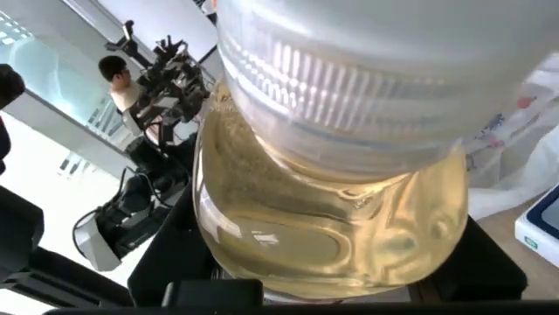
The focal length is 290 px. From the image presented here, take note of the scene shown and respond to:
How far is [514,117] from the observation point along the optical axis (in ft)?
1.634

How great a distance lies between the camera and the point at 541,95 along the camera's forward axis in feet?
1.507

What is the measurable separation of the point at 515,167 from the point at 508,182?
0.087 ft

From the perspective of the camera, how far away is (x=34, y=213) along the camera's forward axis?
1.000ft

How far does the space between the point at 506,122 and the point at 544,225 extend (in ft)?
0.661

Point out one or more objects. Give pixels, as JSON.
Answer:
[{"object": "bottle", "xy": [332, 176]}]

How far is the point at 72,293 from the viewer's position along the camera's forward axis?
34.1 cm

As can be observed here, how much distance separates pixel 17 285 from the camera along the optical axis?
31.5 cm

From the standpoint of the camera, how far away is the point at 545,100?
45.4 centimetres

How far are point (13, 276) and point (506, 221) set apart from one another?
2.215 ft

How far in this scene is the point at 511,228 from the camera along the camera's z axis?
1.467 ft

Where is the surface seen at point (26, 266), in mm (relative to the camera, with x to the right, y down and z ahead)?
(-277, 122, 301)

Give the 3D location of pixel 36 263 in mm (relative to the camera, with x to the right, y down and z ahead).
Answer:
(-274, 123, 310)

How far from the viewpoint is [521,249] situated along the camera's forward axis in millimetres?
427
